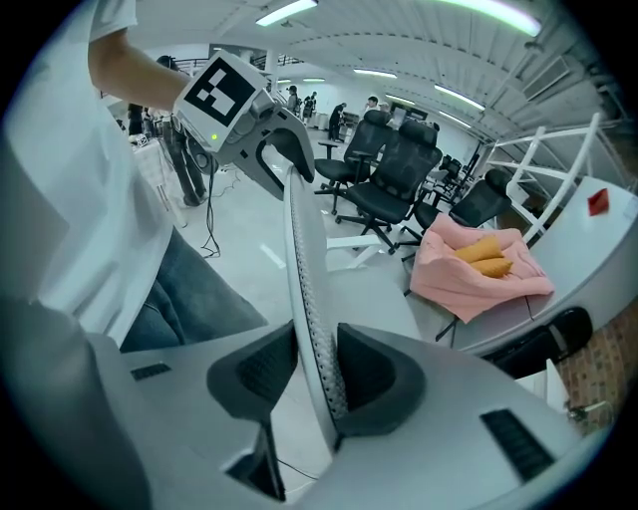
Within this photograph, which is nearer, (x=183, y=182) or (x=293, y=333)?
(x=293, y=333)

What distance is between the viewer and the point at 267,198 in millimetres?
1689

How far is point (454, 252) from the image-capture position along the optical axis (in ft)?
2.937

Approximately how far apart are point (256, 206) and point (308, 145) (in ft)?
5.132

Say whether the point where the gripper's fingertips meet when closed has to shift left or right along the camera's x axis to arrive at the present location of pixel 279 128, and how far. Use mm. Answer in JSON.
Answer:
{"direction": "left", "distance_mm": 44}

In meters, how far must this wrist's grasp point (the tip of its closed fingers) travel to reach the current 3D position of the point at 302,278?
0.033

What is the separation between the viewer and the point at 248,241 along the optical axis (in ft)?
4.095

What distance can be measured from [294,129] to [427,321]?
144.5 cm

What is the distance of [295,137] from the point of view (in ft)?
0.587

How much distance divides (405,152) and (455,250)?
0.930 meters

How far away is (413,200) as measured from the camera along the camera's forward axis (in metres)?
1.259

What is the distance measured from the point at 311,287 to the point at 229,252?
126.8 cm

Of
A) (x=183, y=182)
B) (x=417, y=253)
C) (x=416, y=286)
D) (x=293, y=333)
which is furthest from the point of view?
(x=183, y=182)

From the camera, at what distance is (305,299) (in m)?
0.101

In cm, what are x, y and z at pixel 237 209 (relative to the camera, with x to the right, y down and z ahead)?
(-87.2, -44.1, 149.2)

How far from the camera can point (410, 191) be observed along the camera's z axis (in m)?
1.228

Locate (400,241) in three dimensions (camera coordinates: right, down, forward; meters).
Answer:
(0.924, -0.101, 1.593)

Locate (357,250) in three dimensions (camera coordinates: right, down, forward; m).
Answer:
(0.358, 0.000, 1.374)

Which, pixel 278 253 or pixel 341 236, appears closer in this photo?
pixel 278 253

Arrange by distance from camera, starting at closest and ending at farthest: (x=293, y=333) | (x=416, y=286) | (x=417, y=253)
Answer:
(x=293, y=333) < (x=416, y=286) < (x=417, y=253)

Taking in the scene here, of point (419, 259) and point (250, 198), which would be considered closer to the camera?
point (419, 259)

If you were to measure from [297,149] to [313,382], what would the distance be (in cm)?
25.5

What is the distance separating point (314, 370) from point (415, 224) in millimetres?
2234

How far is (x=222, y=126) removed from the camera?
110 mm

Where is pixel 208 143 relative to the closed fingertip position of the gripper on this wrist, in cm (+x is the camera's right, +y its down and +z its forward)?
(-10.4, -16.1, 0.7)

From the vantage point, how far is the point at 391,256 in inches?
55.68

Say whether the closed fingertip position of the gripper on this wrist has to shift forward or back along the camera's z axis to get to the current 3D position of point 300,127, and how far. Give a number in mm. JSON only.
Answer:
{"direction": "forward", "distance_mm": 65}
